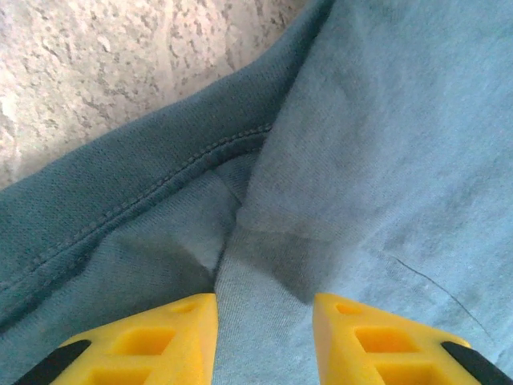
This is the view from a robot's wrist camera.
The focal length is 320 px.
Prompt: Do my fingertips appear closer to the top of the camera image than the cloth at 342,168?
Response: No.

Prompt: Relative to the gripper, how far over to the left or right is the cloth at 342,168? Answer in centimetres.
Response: I'd say 2.2 centimetres to the right.

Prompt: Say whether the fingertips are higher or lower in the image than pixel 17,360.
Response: In the image, the fingertips appear higher than pixel 17,360.

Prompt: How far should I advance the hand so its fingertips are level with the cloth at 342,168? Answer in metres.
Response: I'd say 0.015 metres.

